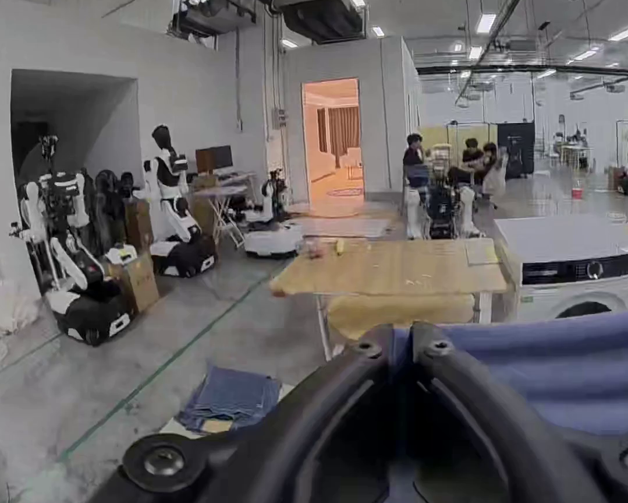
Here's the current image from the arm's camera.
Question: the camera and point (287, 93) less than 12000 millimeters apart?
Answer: yes

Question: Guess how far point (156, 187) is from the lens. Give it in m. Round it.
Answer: It's roughly 3.23 meters from the lens.

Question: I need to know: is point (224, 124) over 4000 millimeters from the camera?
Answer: yes

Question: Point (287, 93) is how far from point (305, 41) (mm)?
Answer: The distance is about 1206 millimeters.

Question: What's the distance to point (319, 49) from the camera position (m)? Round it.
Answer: Its depth is about 5.50 meters.

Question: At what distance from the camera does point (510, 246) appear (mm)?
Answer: The depth is 1163 millimeters.

